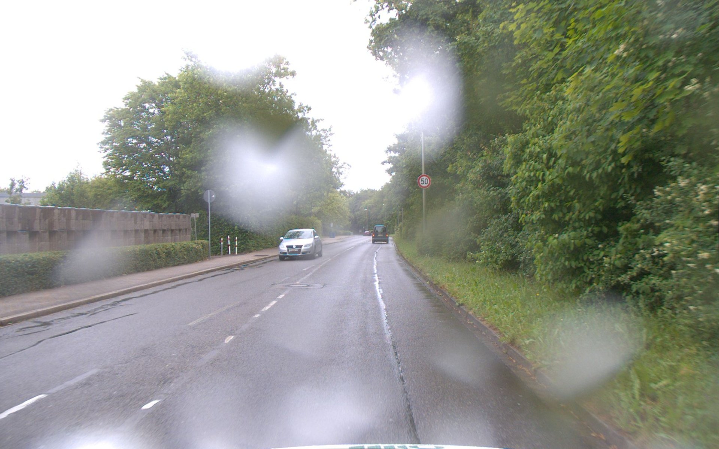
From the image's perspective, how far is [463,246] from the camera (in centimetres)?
1817

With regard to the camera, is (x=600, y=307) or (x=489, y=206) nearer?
(x=600, y=307)

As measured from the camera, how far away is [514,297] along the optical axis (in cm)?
998

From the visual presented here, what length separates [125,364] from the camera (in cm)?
667

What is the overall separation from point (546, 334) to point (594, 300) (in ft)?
7.05

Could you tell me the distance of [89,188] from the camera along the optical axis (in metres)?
45.3

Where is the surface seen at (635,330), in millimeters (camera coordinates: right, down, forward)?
(2974, 1147, 6651)

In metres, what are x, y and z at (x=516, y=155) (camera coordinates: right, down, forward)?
(2.34, -0.97, 9.37)

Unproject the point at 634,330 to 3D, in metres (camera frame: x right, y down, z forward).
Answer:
(2.85, 1.10, 6.41)

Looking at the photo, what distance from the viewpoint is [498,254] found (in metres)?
14.2

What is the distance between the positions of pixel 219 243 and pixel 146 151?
791 cm

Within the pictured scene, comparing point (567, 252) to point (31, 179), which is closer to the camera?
point (567, 252)

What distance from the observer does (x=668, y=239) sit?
5627 mm

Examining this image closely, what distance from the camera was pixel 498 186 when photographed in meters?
13.9

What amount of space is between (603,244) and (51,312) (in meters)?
9.92

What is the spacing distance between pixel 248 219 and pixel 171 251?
13.6m

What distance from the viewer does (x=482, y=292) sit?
11.0m

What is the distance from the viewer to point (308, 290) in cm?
1435

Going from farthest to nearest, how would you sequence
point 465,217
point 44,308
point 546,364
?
point 465,217, point 44,308, point 546,364

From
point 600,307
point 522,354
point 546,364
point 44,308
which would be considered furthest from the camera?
point 44,308

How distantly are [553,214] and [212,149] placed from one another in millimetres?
29708

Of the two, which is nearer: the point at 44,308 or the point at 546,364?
the point at 546,364

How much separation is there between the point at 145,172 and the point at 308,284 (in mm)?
26136
